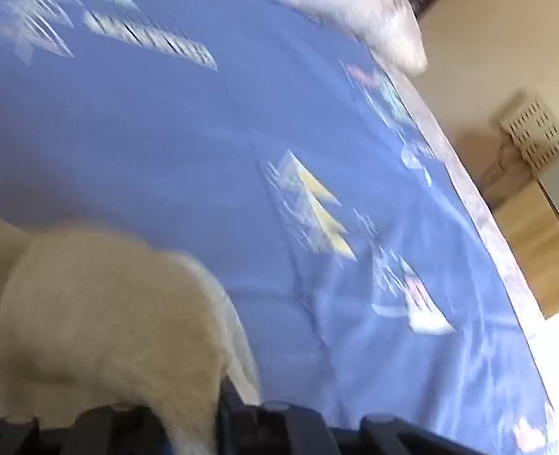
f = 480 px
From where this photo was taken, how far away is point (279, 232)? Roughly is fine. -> 18in
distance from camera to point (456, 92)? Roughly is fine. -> 81in
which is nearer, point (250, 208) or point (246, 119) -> Point (250, 208)
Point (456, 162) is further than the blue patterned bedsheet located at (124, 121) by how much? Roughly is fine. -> 20in
